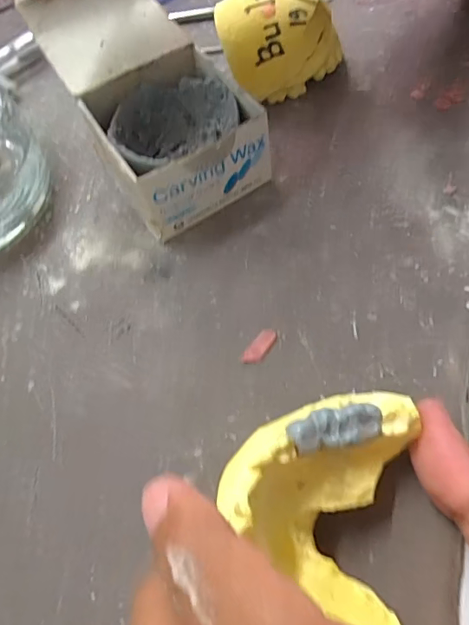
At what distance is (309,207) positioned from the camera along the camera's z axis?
7.38 inches

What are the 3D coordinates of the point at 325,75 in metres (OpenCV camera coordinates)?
(0.043, -0.112, 0.218)

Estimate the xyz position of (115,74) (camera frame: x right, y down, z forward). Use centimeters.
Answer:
(-4.6, -9.3, 18.3)

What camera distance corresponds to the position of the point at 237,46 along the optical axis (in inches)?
7.85

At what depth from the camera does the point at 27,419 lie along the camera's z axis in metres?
0.160

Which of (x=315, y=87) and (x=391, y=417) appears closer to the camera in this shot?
(x=391, y=417)

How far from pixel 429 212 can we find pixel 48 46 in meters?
0.163

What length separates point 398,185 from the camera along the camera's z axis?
18.9 cm

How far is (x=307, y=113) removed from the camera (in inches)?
8.41

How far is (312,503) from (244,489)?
0.083ft

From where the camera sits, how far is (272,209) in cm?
19.0

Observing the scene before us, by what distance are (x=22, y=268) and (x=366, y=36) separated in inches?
7.87

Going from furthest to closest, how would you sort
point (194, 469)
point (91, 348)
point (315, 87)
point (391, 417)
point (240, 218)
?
point (315, 87)
point (240, 218)
point (91, 348)
point (194, 469)
point (391, 417)

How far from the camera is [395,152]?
19.6 cm

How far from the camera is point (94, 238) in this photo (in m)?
0.193

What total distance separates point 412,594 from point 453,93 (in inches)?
7.78

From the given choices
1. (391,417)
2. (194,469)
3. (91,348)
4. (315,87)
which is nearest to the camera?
(391,417)

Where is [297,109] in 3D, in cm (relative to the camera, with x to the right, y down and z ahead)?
(2.9, -9.4, 21.5)

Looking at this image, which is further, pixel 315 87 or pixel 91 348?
pixel 315 87

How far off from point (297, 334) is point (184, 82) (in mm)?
111

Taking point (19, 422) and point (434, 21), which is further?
point (434, 21)

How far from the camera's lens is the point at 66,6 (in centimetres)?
18.9
